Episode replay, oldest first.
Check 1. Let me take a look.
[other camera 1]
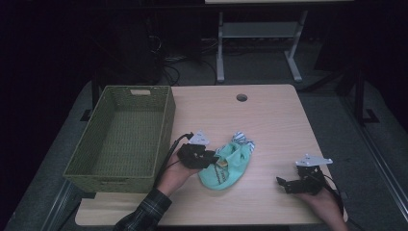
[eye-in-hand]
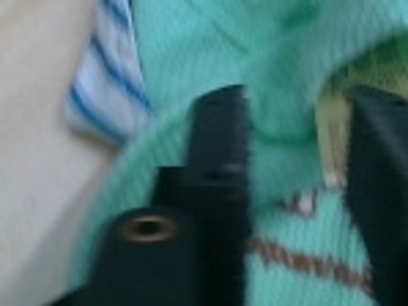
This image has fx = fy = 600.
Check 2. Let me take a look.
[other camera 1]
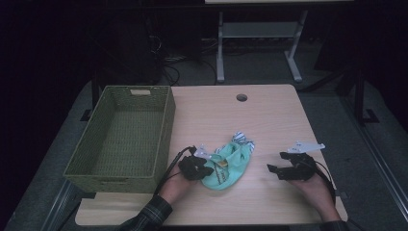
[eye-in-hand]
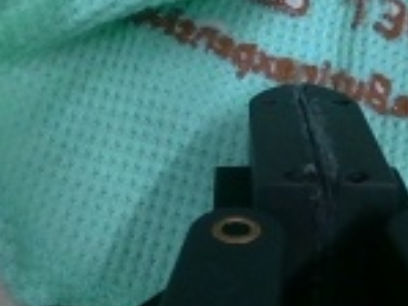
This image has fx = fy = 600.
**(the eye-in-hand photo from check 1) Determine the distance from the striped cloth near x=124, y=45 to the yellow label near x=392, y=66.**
0.079 m.

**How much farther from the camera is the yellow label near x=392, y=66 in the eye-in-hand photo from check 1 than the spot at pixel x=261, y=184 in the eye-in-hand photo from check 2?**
0.047 m.

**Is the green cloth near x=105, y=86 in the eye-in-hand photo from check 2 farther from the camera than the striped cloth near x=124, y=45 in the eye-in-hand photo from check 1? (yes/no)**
No.

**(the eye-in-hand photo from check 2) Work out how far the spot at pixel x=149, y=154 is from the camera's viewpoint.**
0.096 m.

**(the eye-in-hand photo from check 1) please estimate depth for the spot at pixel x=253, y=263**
0.163 m.

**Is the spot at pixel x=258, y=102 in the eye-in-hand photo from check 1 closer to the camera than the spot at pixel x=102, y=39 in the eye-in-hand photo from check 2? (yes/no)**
No.

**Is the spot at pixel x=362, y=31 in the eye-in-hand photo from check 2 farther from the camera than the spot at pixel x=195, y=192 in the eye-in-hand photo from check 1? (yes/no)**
Yes.

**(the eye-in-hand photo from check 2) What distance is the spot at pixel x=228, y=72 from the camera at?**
0.099 m.

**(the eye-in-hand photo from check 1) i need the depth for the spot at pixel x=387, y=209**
0.083 m.

